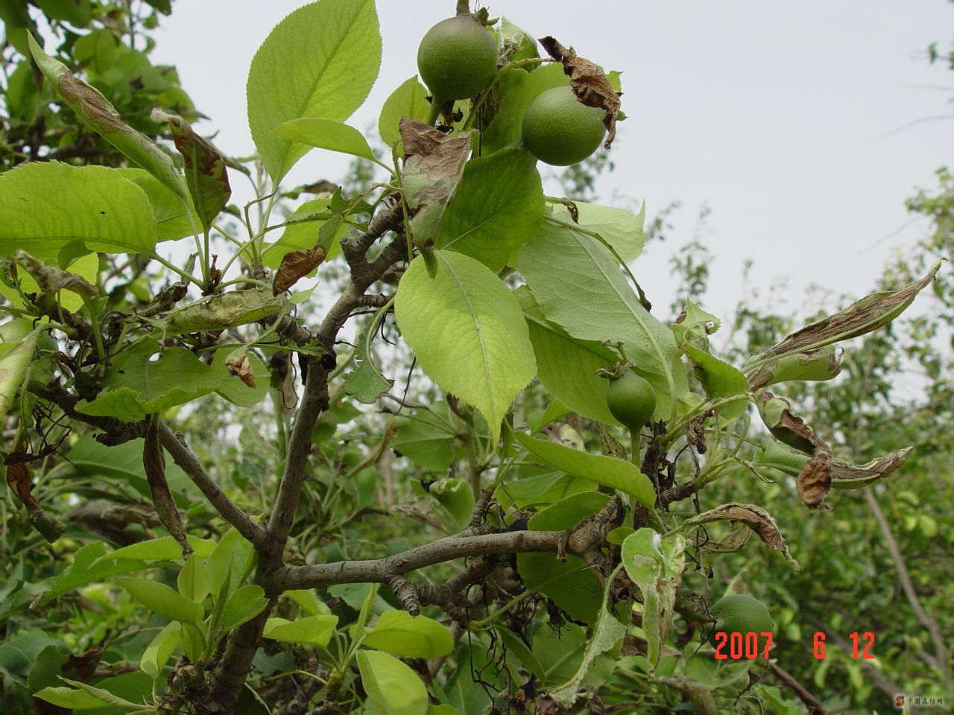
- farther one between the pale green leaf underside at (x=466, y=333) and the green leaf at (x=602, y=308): green leaf
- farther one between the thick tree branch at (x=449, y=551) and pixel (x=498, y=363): thick tree branch at (x=449, y=551)
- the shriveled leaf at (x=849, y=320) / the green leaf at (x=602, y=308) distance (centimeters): 13
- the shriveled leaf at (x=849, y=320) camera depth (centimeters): 55
